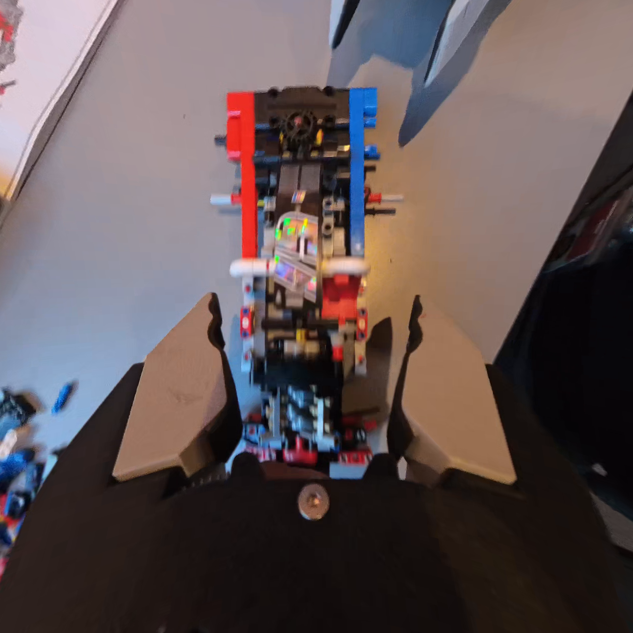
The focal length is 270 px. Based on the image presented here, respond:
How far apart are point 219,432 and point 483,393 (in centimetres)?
7.3

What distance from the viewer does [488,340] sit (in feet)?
0.65

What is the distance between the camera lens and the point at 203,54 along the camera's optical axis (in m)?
0.21

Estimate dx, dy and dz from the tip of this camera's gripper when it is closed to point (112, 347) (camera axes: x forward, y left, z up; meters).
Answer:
(0.056, 0.160, -0.040)

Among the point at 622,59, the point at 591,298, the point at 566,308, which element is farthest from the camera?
the point at 566,308

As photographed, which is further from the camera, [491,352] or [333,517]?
[491,352]

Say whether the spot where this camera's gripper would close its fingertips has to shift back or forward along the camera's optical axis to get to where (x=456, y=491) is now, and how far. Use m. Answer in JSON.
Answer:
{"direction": "back", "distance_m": 0.096}

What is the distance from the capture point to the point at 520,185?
0.20 meters

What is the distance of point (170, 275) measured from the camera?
206 millimetres

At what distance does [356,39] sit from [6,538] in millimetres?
464

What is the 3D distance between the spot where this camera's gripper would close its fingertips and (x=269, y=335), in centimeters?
3.7

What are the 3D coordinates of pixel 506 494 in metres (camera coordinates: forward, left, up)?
(0.055, -0.039, -0.037)

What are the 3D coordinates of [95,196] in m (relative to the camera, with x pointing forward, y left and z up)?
(0.209, 0.173, 0.094)

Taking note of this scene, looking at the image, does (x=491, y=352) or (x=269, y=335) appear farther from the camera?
(x=491, y=352)

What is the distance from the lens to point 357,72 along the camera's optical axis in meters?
0.20

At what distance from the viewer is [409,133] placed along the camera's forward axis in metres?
0.20

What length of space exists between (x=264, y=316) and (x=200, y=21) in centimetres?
24.1

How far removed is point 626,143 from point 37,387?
0.59 m

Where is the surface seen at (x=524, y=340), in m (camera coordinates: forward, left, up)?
(0.300, -0.235, -0.027)

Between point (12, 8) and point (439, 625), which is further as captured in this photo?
point (12, 8)

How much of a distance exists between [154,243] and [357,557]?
23.2cm

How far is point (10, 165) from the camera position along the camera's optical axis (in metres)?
0.21

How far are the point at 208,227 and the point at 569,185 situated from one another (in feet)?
0.89

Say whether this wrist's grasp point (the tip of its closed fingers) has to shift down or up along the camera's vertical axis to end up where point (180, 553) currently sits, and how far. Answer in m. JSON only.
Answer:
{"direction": "down", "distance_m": 0.054}

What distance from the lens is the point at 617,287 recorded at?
0.23m

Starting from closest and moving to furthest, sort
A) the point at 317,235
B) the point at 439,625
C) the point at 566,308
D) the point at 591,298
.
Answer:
the point at 439,625 → the point at 317,235 → the point at 591,298 → the point at 566,308

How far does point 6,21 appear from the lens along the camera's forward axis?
0.21 m
